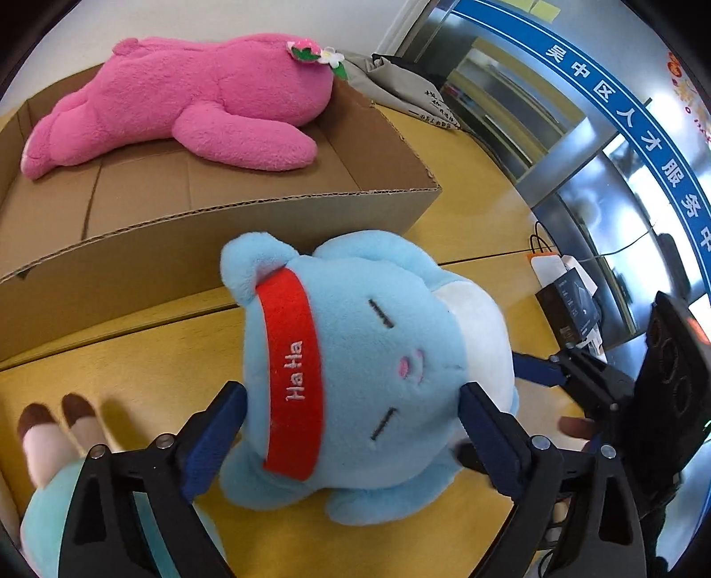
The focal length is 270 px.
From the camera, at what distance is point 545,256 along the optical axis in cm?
41.0

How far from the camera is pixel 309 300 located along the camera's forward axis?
0.109 metres

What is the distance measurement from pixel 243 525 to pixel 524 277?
0.445 m

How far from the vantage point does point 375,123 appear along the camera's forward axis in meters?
0.224

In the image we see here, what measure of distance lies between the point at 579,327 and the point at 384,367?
0.375 m

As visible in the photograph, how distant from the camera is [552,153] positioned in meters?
0.456

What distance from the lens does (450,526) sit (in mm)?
160

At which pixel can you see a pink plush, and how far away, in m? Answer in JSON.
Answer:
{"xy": [191, 102], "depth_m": 0.162}

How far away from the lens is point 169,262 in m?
0.119

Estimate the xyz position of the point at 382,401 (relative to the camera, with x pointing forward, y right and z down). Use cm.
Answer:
(9.8, 1.1, 3.6)

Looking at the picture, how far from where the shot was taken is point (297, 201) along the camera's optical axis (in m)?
0.128

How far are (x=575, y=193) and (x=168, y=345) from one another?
0.776m

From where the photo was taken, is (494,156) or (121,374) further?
(494,156)

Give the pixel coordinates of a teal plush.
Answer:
(40, 519)

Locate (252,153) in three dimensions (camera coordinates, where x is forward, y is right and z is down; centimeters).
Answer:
(20.0, -8.7, -13.4)

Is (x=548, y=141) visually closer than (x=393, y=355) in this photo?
No

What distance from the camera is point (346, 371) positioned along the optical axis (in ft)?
0.328

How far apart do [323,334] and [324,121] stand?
307mm

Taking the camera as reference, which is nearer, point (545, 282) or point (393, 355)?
point (393, 355)

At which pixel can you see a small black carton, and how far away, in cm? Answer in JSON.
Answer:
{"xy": [569, 303], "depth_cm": 30.8}
